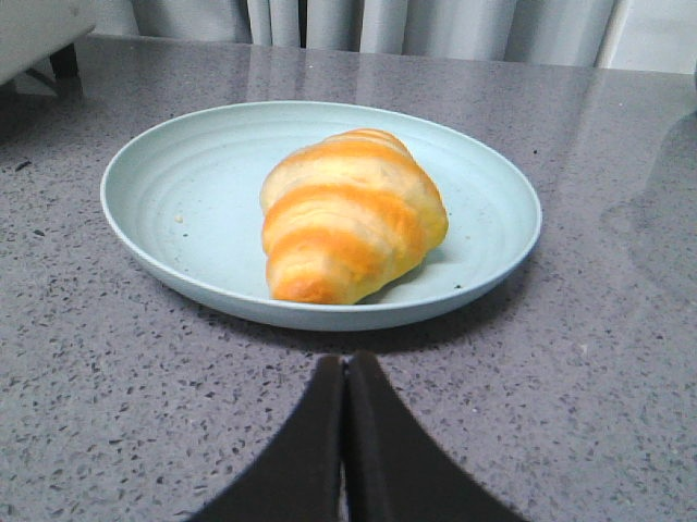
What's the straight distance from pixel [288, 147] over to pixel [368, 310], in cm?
It comes to 17.7cm.
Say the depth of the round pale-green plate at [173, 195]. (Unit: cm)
27.0cm.
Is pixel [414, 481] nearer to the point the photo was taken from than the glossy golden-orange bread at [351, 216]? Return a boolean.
true
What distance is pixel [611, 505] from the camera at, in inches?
The depth is 6.2in.
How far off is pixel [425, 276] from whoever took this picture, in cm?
Roughly 23.7cm from the viewpoint.
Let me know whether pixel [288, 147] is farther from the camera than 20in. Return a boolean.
false
